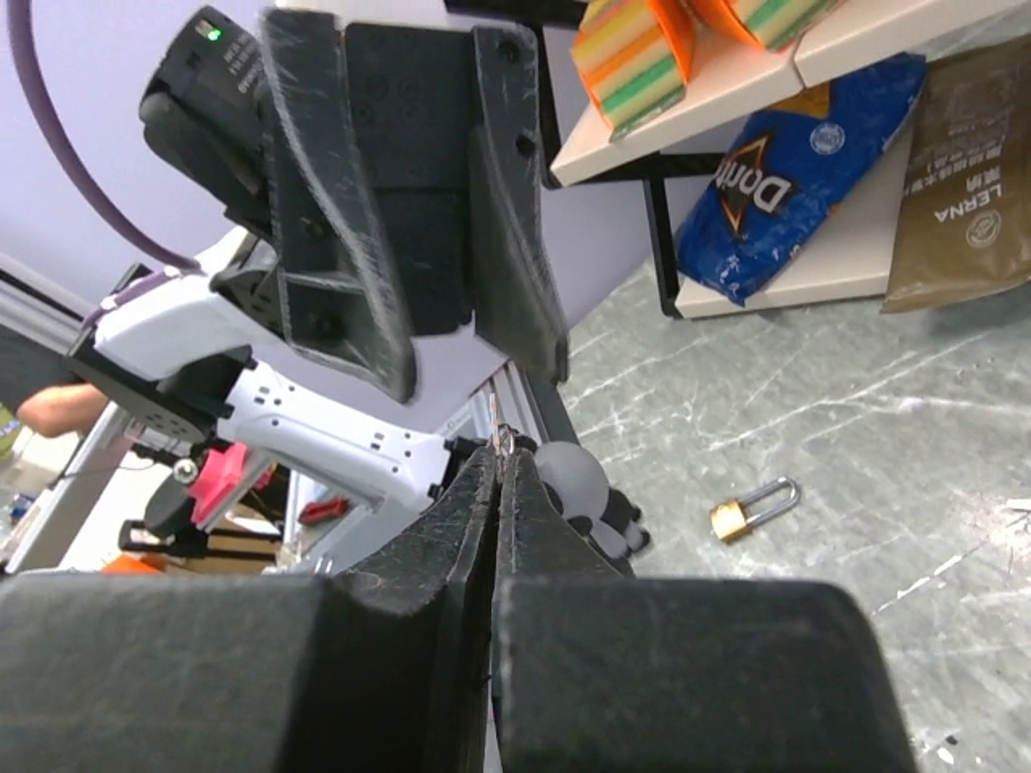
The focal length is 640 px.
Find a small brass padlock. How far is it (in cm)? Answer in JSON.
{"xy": [732, 522], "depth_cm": 51.8}
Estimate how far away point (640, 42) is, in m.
0.478
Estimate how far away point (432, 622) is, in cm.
4.8
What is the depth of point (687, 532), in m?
0.553
